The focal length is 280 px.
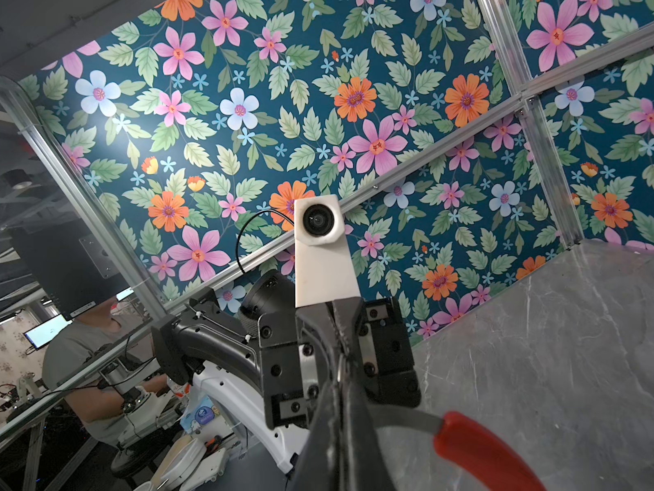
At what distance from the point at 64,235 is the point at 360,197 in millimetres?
739

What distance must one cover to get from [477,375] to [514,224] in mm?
423

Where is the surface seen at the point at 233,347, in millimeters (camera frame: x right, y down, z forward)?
(-113, 116, 345)

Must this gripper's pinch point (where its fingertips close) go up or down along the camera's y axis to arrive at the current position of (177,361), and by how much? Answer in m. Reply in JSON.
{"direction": "down", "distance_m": 0.109}

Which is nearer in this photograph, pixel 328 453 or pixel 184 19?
pixel 328 453

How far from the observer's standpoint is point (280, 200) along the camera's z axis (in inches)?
26.96

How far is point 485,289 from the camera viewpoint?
0.768m

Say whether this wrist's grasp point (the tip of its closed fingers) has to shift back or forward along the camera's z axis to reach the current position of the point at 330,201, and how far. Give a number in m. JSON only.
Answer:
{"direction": "forward", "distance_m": 0.104}

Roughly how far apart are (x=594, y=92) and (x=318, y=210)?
2.278 feet

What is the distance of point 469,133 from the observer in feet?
2.170

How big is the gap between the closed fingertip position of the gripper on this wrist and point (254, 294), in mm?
192

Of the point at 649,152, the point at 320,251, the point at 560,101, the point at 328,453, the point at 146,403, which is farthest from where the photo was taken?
the point at 146,403

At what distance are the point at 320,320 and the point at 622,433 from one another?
48.1 centimetres

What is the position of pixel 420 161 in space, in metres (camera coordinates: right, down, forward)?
(0.234, -0.195, 0.667)

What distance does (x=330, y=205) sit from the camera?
0.653 feet

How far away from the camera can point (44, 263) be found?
0.684 m

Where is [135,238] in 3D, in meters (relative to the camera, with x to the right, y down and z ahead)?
(-0.450, -0.016, 0.675)

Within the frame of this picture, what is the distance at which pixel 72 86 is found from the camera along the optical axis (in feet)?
2.003

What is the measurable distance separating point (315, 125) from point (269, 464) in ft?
2.406

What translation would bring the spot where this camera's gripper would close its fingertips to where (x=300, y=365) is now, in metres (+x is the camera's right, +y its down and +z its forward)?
(-0.021, 0.028, 0.092)

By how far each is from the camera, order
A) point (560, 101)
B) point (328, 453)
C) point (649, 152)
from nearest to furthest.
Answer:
point (328, 453) → point (649, 152) → point (560, 101)

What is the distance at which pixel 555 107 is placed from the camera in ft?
2.026

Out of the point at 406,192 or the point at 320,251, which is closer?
the point at 320,251

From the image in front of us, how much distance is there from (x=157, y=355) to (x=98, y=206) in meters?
0.421

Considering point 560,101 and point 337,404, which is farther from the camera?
point 560,101

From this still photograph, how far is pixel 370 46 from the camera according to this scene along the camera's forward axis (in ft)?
2.084

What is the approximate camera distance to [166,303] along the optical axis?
0.694 metres
